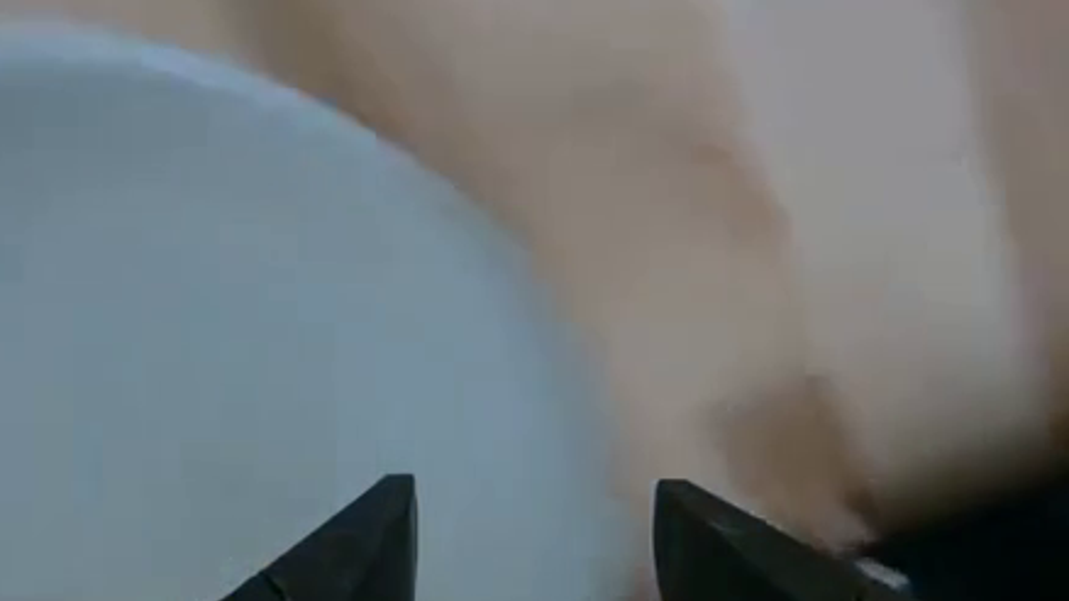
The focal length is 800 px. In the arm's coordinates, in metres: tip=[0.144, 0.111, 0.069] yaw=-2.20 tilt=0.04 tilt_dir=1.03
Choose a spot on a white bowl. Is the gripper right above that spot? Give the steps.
White bowl: pixel (115, 372)
Where the gripper would land: (527, 328)
Gap right in the image ≈ -0.098 m
Gap up in the image ≈ -0.010 m
Image right, in the arm's axes = (cos(yaw), sin(yaw)) = (cos(-2.20), sin(-2.20)) = (-0.589, -0.808)
Image up, in the arm's axes = (-sin(yaw), cos(yaw)) = (0.808, -0.589)
Move = gap right × image right + gap up × image up = -0.098 × (-0.589, -0.808) + (-0.010) × (0.808, -0.589) = (0.050, 0.085) m
New position = tip + move = (0.144, 0.111) + (0.050, 0.085) = (0.194, 0.196) m
Distance to move = √(0.050² + 0.085²) = 0.099 m
Lined up (within 0.02 m)? 0.099 ≥ 0.02, so no
